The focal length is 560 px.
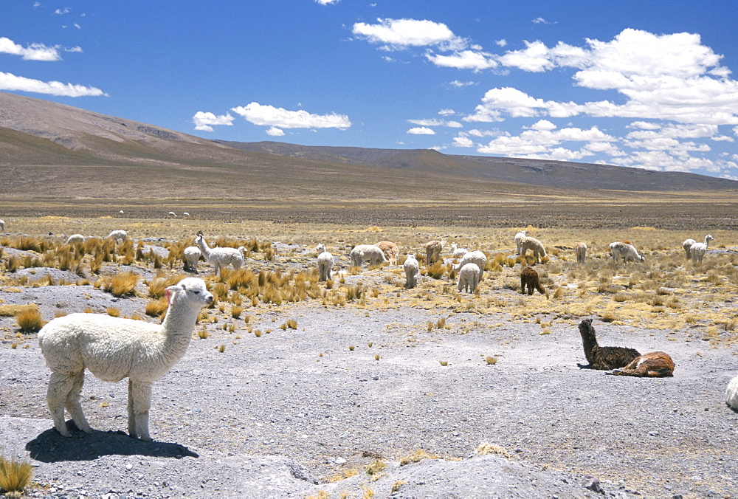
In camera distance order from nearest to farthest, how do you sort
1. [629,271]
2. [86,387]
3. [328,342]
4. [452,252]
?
[86,387] → [328,342] → [629,271] → [452,252]

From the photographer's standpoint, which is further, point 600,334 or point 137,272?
point 137,272

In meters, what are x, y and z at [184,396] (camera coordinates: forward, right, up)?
(7.71, -2.52, -2.01)

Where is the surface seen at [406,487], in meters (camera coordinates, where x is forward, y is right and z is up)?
(4.90, 0.32, -2.07)

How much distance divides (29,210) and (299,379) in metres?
67.7

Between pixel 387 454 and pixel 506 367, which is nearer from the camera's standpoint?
pixel 387 454

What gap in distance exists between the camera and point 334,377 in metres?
8.72

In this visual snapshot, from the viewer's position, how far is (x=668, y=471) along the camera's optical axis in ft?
18.3

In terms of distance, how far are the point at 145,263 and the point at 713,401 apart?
16.3m

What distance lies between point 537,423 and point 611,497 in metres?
1.73

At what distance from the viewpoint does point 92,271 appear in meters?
16.2

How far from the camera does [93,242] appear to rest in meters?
19.0

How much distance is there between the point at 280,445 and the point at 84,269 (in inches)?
479

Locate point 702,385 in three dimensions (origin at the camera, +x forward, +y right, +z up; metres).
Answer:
(7.75, 4.60, -1.88)

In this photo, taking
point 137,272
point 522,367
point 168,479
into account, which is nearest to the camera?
point 168,479

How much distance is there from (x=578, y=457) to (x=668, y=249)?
88.3 feet

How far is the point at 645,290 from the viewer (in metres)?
16.8

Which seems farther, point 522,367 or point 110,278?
point 110,278

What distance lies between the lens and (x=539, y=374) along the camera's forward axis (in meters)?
8.64

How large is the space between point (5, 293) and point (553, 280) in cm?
1504

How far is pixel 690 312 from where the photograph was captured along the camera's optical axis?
13.7m

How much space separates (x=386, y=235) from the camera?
122 ft

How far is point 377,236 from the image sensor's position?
1415 inches
